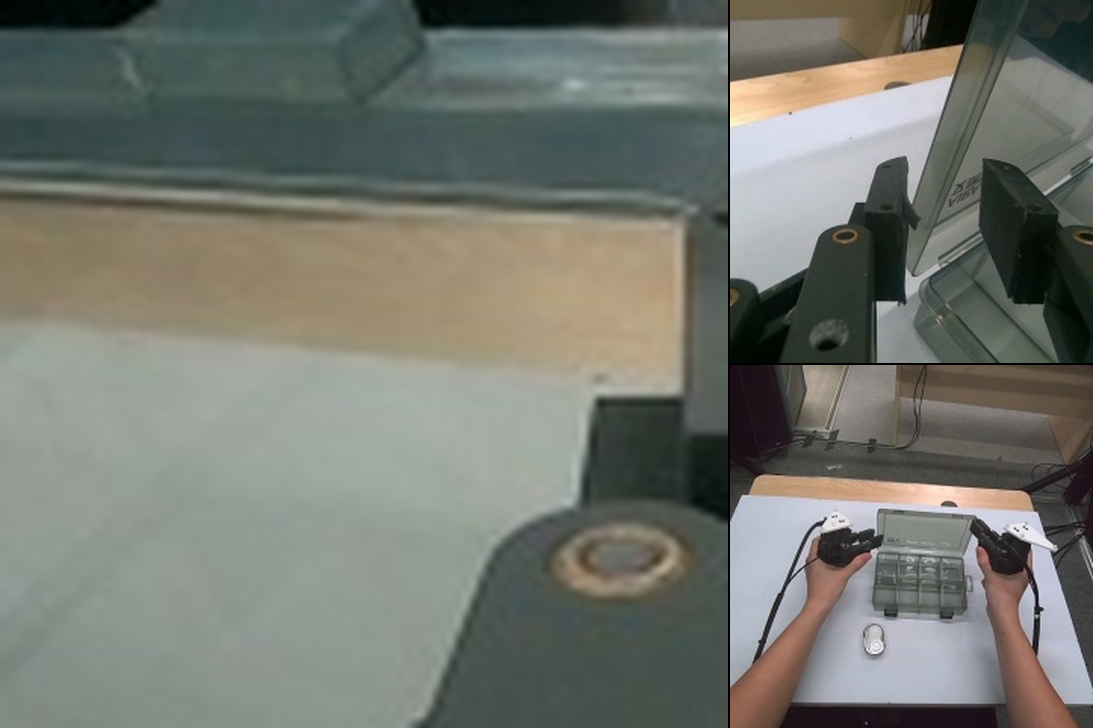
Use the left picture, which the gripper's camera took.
Prompt: Tell me if the surface at (165, 232) is beyond 10 cm from the camera. Return a boolean.
Response: True

Prompt: Tell me if the lid at (135, 319) is beyond 30 cm from the camera. Return a boolean.
Response: False

Prompt: Tell me if the surface at (628, 311) is beyond 30 cm from the camera. Return a boolean.
Response: False

Prompt: Tell me if the surface at (584, 335) is beyond 30 cm from the camera. Return a boolean.
Response: False

